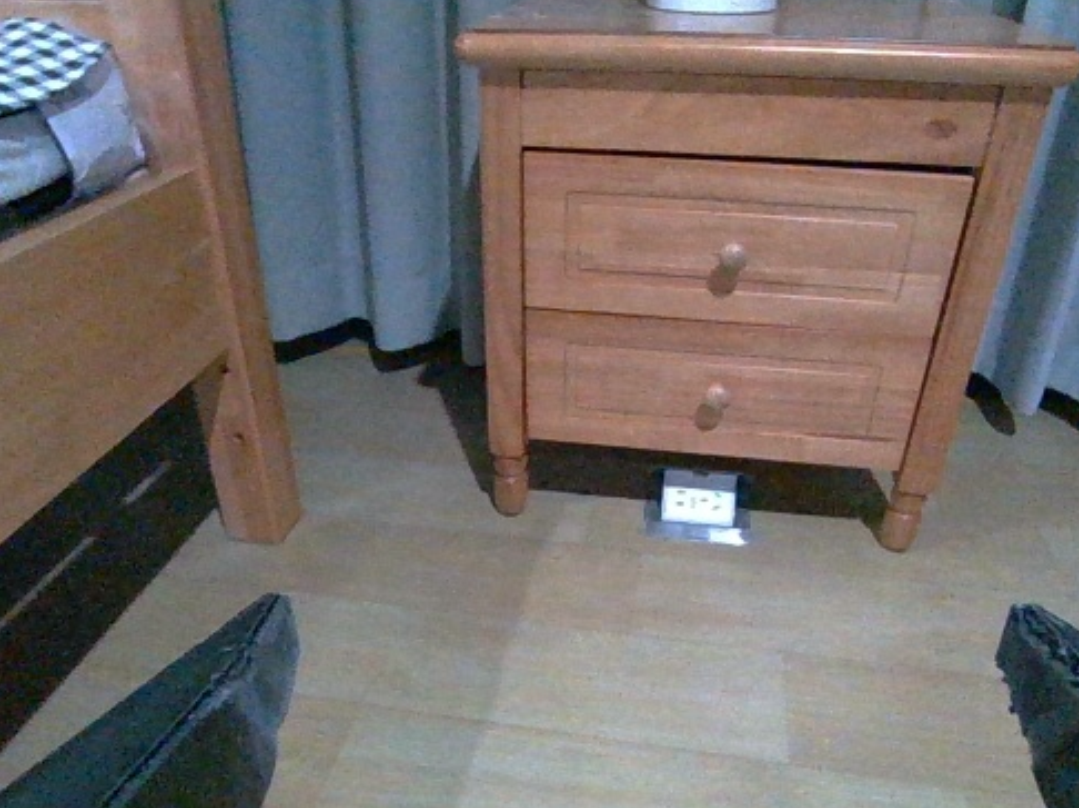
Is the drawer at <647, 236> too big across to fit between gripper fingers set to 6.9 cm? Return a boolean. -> True
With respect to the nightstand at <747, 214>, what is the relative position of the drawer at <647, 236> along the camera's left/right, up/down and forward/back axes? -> Left 8.4 cm; down 1.3 cm; forward 2.7 cm.
